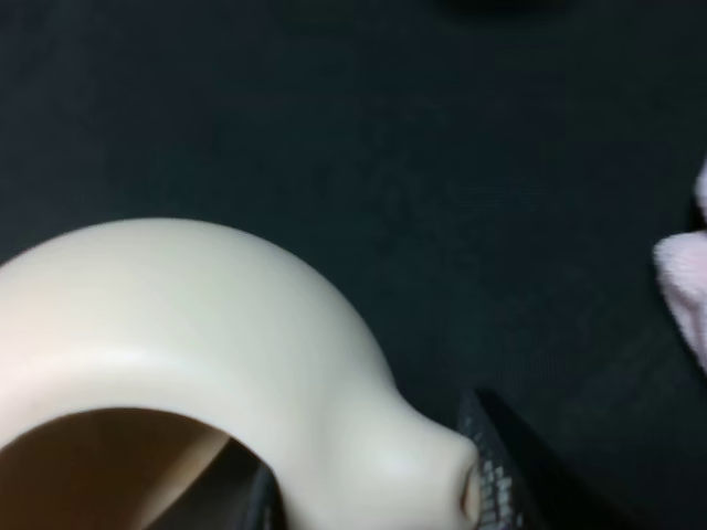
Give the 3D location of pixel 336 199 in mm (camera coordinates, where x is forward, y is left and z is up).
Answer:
(306, 9, 31)

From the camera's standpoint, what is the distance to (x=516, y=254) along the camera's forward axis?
1.008 feet

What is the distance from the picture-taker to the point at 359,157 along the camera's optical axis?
0.996ft

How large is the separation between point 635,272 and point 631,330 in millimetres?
27

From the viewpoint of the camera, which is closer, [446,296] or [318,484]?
[318,484]

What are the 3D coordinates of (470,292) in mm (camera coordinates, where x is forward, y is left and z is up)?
(310, -53, -12)

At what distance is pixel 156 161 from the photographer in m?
0.307

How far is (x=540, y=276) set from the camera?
0.308m

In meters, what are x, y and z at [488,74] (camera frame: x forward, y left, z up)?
(0.298, -0.058, 0.084)

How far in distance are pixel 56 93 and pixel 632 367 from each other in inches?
11.37

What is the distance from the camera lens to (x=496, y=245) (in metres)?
0.307

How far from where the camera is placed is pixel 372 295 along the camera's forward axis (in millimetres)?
312

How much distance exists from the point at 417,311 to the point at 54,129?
18.4 cm

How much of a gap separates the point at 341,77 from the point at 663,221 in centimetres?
15.7

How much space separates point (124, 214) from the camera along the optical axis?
31.1cm

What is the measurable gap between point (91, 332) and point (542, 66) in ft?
0.839

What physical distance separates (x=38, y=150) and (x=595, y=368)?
273 millimetres

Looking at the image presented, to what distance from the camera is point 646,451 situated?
31.7 centimetres

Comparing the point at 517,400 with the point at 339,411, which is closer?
the point at 339,411

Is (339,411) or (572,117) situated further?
(572,117)

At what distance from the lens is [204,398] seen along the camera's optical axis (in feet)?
0.294
